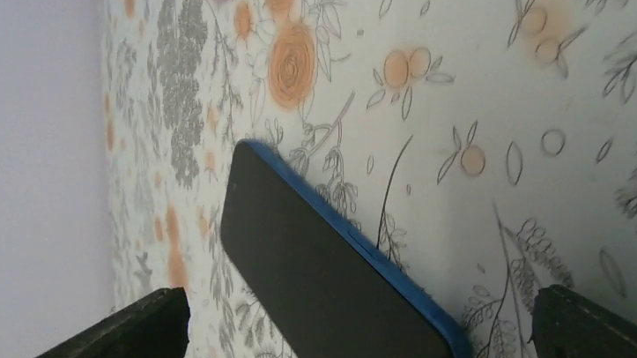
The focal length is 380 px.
Operator: how far ahead along the gripper direction is the phone case at pixel (x=437, y=316)
Robot: 17 millimetres
Operator: In this wrist-cam shot, is the phone case at pixel (x=437, y=316) on the left or the right side of the fingers?
a: right
b: left
Robot: a
Operator: What is the up/down distance the TCP must travel in the tool frame to align with the phone case at pixel (x=437, y=316)?
a: up by 20 millimetres
b: down by 20 millimetres
Robot: b
